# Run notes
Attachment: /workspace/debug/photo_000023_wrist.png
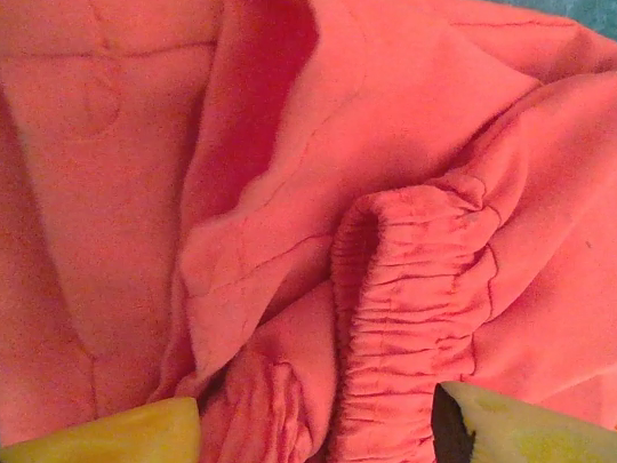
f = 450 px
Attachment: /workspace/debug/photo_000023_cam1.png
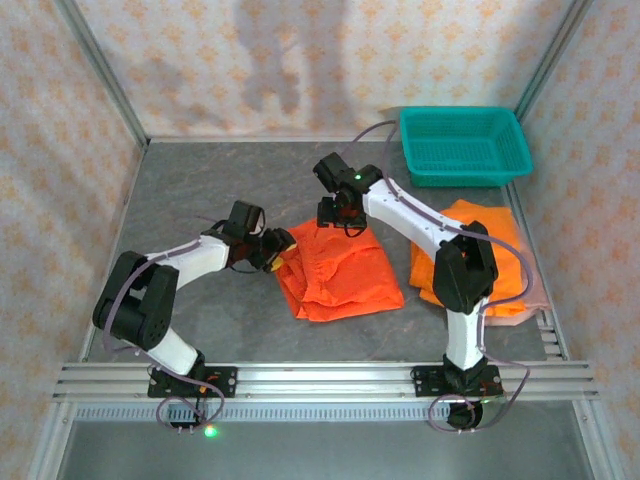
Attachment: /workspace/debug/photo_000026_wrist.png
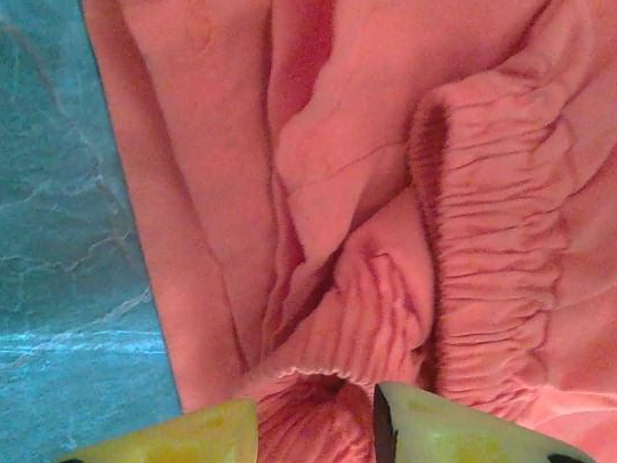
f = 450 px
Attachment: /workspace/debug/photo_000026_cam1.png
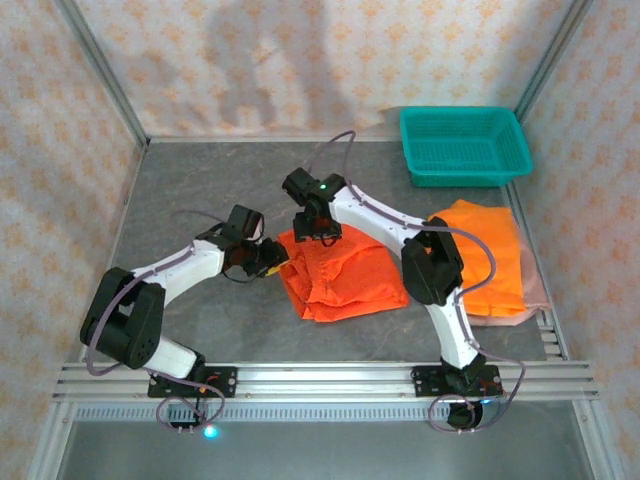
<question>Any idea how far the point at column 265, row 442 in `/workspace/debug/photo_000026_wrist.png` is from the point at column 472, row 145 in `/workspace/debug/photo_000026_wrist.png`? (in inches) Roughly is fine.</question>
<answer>4</answer>
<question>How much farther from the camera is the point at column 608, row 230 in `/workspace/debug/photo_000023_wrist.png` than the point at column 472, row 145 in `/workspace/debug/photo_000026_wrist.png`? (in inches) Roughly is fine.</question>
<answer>1</answer>
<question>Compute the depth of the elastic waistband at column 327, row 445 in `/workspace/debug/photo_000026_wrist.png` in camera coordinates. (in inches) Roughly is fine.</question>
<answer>5</answer>
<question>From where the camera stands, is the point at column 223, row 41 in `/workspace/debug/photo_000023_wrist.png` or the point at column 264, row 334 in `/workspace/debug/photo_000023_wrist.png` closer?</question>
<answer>point at column 223, row 41 in `/workspace/debug/photo_000023_wrist.png`</answer>
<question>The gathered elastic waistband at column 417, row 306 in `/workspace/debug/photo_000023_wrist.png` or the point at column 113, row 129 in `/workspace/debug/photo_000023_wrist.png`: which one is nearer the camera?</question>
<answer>point at column 113, row 129 in `/workspace/debug/photo_000023_wrist.png`</answer>
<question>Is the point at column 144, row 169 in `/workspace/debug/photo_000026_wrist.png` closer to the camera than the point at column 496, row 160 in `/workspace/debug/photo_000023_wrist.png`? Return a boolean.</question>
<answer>True</answer>
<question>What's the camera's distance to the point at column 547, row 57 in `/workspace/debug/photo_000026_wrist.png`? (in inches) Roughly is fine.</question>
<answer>5</answer>
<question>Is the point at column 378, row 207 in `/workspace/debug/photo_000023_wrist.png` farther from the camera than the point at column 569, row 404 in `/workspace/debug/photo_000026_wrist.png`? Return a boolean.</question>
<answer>False</answer>
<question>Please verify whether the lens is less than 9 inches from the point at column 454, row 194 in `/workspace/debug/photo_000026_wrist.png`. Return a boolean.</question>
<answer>True</answer>
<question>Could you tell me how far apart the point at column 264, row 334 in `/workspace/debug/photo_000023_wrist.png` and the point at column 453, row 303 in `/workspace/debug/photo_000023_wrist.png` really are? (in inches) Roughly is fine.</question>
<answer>2</answer>
